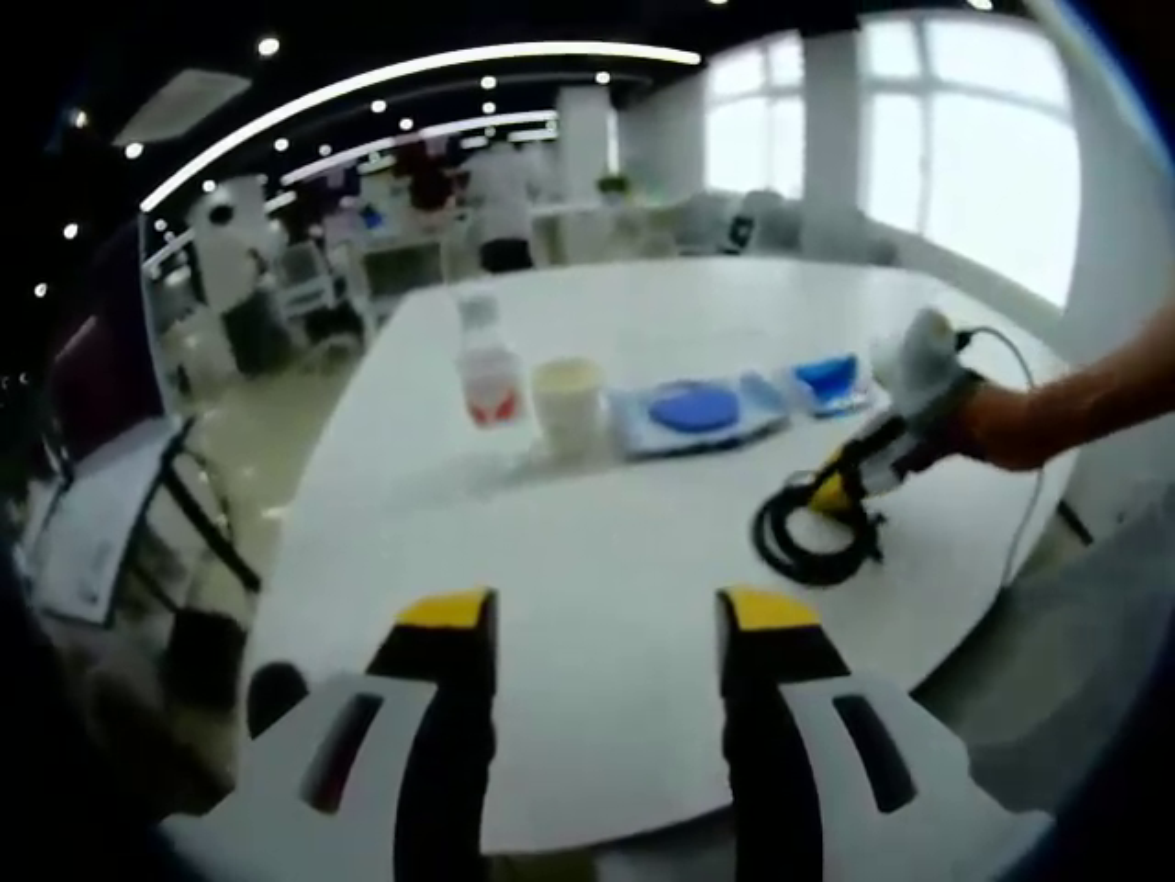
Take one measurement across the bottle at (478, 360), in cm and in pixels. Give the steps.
True size ≈ 5.0 cm
Endpoints: (457, 365), (515, 354)
Size in pixels = sqrt((515 - 457)^2 + (365 - 354)^2) = 59 px
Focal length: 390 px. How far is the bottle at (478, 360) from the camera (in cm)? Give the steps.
Depth = focal length * true size / size in pixels = 390 * 5.0 / 59 = 33.1 cm
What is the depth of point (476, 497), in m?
0.351
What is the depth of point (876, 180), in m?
1.802
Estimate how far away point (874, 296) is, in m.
0.919
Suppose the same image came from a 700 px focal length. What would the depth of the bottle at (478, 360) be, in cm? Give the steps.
Depth = focal length * true size / size in pixels = 700 * 5.0 / 59 = 59.3 cm
